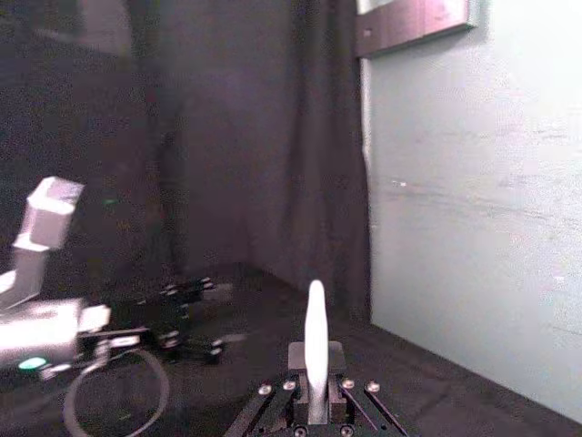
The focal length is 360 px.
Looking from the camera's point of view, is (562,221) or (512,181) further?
(512,181)

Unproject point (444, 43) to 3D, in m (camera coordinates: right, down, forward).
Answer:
(0.303, -0.346, 0.699)

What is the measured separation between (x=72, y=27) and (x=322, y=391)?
0.760 meters

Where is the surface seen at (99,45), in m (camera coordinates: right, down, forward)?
(-0.354, -0.322, 0.659)

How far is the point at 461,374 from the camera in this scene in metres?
0.423

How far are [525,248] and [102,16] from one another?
0.878 metres

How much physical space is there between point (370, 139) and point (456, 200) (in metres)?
0.260

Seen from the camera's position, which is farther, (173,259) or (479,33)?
(173,259)

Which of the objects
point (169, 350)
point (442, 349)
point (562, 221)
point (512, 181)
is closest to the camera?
point (169, 350)

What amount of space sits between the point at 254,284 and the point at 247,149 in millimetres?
311

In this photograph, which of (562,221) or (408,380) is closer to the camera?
(408,380)

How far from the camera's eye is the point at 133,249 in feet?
2.510

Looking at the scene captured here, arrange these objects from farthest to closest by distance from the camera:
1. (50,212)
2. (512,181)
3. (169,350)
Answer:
(512,181), (169,350), (50,212)

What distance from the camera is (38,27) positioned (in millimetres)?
613

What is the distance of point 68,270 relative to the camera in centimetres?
71.1

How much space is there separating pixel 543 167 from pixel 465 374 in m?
0.390

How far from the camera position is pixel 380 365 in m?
0.454

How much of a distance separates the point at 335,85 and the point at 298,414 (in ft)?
2.687

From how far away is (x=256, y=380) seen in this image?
1.440 feet

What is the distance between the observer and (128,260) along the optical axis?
0.765m

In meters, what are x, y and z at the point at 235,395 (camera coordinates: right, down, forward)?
(-0.064, 0.205, 0.414)

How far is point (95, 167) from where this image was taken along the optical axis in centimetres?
69.6

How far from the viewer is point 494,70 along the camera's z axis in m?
0.636
